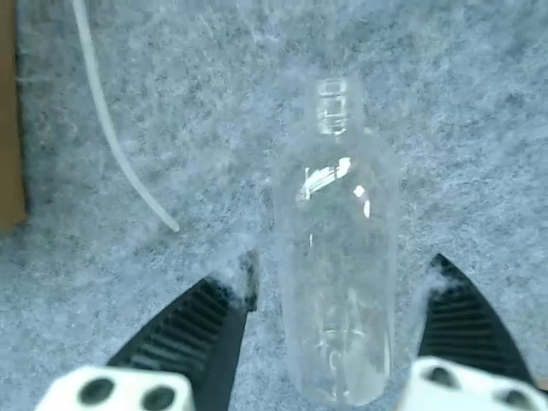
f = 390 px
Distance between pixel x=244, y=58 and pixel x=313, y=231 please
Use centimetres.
6.8cm
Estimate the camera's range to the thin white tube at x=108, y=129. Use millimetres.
153mm
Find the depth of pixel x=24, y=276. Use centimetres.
18.5cm
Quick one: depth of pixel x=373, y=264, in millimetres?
152mm
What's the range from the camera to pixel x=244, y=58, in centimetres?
13.8cm
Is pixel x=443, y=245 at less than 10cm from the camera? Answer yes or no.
no
